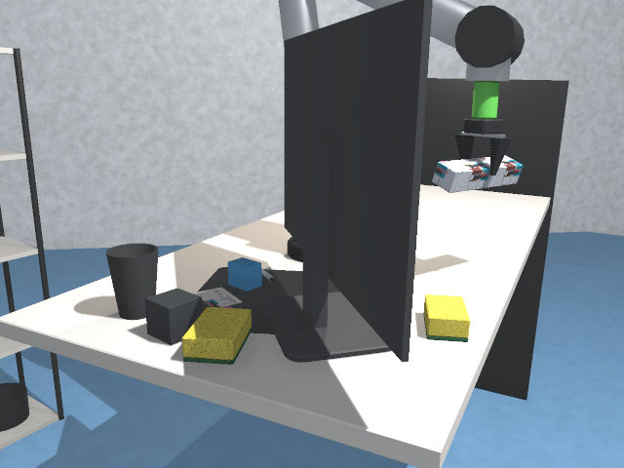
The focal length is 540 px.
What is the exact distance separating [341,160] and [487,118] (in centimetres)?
37.7

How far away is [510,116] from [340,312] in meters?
1.35

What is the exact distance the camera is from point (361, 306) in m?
0.68

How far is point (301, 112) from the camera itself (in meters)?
0.91

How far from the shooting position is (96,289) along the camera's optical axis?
1.00 meters

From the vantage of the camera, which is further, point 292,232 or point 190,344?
point 292,232

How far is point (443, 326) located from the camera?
80.0cm

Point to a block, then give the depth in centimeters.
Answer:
(245, 274), 98.6 centimeters

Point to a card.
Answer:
(217, 297)

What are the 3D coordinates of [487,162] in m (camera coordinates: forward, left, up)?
(1.001, -0.330, 0.134)

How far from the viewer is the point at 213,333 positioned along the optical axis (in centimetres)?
74.2

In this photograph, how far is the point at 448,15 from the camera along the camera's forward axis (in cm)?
93.0

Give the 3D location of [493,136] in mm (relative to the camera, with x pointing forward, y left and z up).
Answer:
(951, -324, 174)

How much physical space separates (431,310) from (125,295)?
1.557ft

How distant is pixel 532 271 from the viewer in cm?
200.5

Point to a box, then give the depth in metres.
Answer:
[475, 174], 0.952 metres

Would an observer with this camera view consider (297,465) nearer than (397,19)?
No

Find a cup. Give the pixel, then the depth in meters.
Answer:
[133, 277], 0.845 meters

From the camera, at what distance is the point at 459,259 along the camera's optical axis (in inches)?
46.96

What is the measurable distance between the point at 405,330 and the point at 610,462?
5.433 ft

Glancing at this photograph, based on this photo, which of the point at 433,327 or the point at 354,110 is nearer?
the point at 354,110
